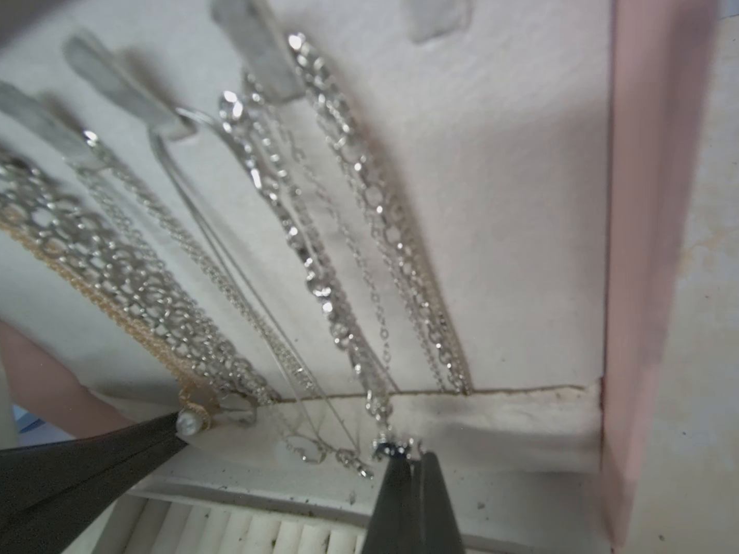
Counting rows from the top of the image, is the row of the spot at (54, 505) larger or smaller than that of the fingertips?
The row number is larger for the spot at (54, 505).

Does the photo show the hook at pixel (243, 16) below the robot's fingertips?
No.

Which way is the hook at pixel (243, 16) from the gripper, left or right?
The hook at pixel (243, 16)? left.

